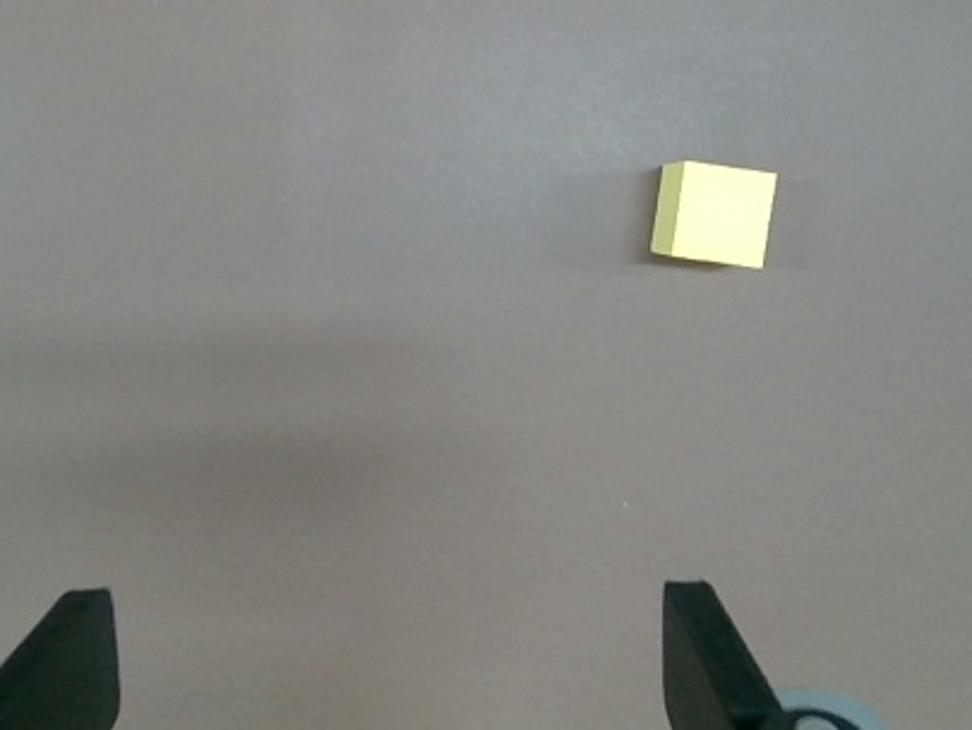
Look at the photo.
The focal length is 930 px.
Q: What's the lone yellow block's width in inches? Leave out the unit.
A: 2.9
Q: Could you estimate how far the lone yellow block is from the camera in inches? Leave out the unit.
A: 23.3
